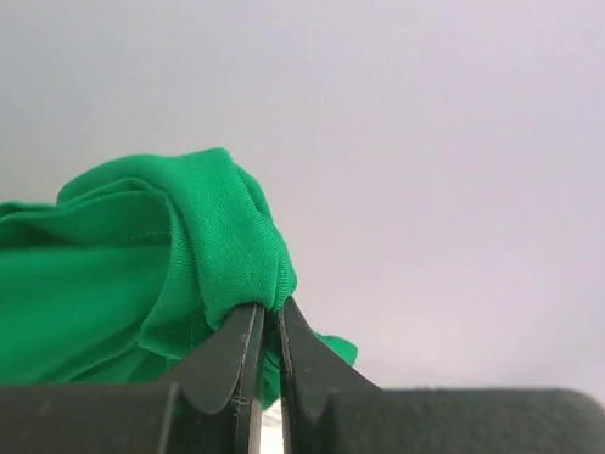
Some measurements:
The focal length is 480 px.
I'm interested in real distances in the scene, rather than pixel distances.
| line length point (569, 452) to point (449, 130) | 15.6in. |
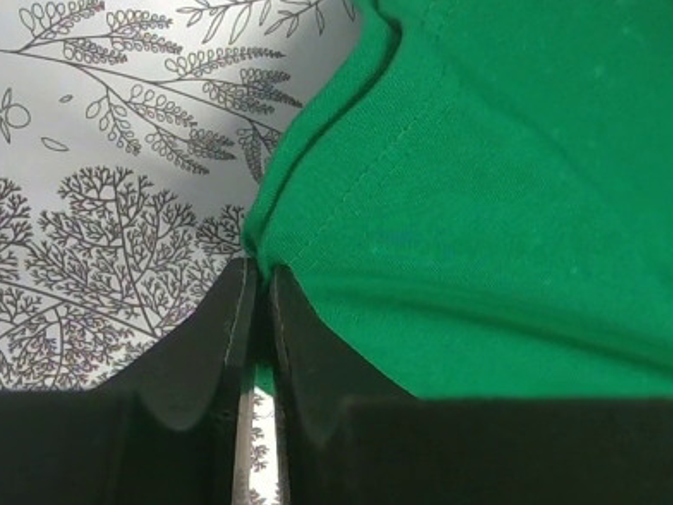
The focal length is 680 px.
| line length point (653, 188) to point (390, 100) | 3.5in. |
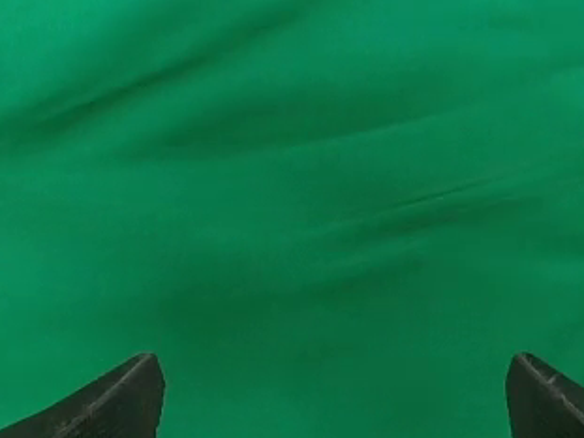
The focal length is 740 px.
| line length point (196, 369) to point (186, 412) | 0.5in. |
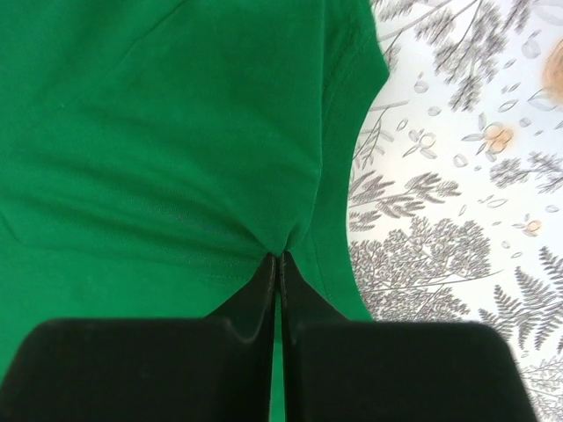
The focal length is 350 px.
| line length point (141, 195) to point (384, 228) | 5.6in. |
